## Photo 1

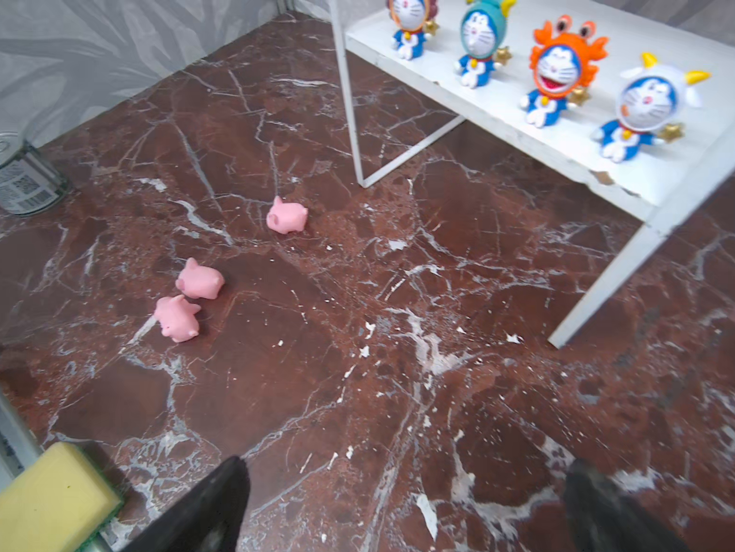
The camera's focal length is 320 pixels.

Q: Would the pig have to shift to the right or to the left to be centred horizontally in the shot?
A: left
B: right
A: B
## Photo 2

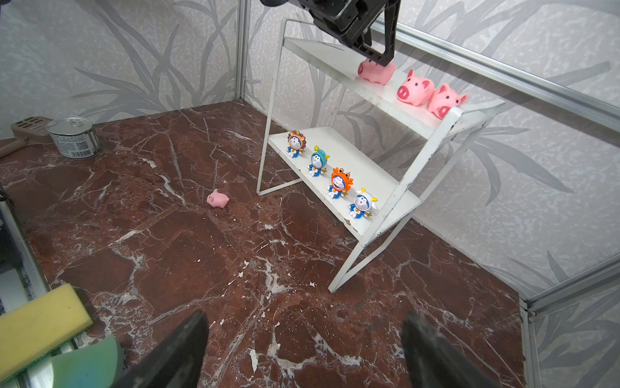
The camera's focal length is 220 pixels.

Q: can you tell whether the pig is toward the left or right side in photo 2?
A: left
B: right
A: B
